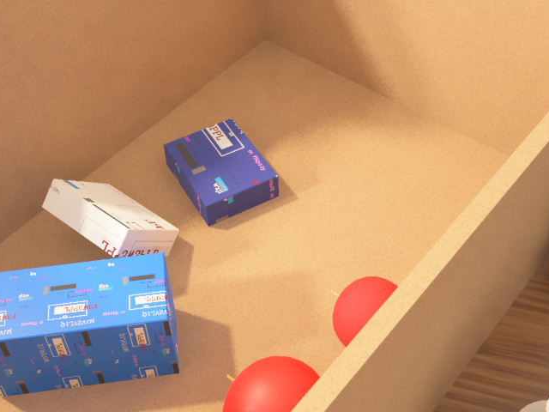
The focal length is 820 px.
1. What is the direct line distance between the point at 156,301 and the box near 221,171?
0.187 metres
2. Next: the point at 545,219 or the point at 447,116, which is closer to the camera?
the point at 545,219
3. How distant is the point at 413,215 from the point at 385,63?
0.171 metres
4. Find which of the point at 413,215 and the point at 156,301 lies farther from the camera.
the point at 413,215
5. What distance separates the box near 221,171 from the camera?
0.744 metres
